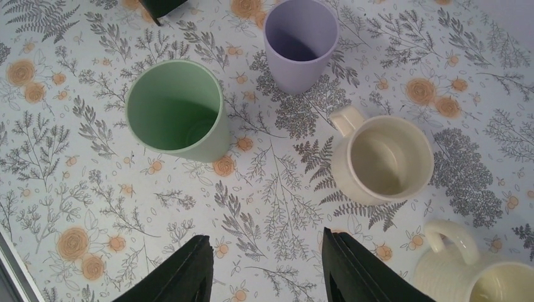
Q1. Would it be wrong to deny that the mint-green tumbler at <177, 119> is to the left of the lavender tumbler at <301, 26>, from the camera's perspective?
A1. yes

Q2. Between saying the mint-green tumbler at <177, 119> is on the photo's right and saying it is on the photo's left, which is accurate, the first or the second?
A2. the second

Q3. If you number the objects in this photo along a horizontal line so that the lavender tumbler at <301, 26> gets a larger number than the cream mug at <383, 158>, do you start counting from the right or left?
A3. right

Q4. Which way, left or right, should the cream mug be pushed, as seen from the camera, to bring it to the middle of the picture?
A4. left

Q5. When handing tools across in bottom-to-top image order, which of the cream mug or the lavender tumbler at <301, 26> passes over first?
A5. the cream mug

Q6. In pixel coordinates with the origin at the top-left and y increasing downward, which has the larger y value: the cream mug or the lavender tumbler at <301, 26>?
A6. the cream mug

